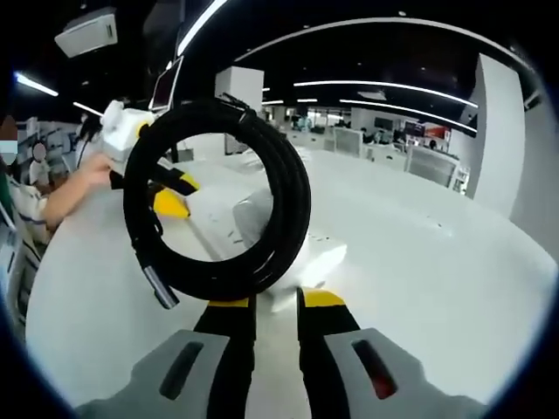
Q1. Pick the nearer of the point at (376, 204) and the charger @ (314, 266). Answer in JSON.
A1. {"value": "charger @ (314, 266)"}

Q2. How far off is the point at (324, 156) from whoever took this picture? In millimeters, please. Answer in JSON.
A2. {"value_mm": 769}

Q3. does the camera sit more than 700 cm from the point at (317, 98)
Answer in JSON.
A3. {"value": false}

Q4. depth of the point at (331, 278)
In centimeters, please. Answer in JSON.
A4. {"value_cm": 15.4}

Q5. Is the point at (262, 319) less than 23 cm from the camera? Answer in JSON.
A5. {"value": true}

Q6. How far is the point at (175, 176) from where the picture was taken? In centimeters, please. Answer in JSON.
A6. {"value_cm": 24.5}

